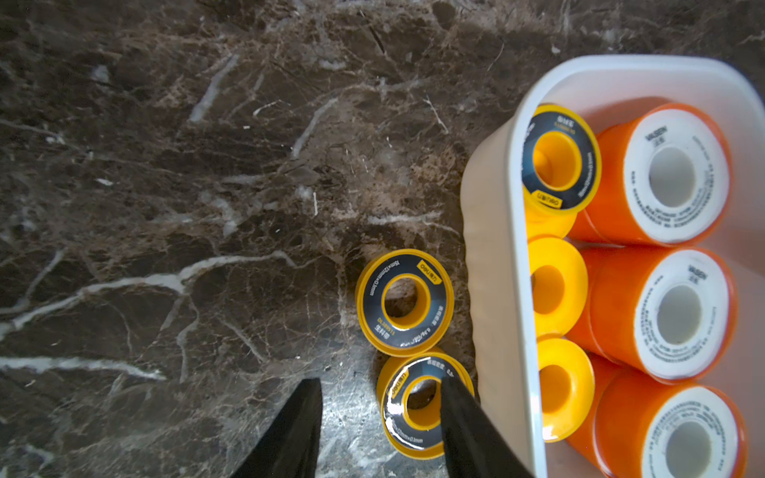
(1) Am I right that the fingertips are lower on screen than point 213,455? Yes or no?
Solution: No.
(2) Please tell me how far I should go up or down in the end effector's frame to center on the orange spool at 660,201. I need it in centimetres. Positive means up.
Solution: 3.8
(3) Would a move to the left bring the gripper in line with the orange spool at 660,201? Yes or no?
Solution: No.
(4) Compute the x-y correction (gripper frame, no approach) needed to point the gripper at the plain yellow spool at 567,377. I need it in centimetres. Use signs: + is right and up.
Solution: 11.3, -5.4
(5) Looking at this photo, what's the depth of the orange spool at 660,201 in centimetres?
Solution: 14.8
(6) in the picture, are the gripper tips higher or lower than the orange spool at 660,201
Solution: Lower.
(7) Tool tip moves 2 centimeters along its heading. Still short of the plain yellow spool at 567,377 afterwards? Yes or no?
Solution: Yes.
